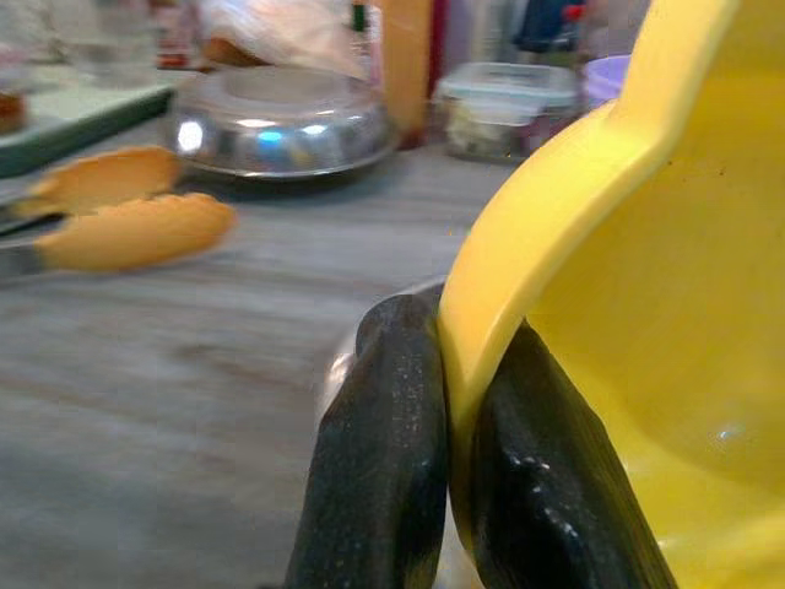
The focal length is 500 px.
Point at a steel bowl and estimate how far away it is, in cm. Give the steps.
Position in the image: (276, 123)
Opposite edges: (171, 122), (391, 122)
Size in the image = 391 - 171 = 220 px
Real size ~ 14.5 cm
Distance from the camera = focal length * real size / size in the image = 500 * 14.5 / 220 = 33.0 cm
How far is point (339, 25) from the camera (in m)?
0.412
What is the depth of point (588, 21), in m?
0.439
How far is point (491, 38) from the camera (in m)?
0.555
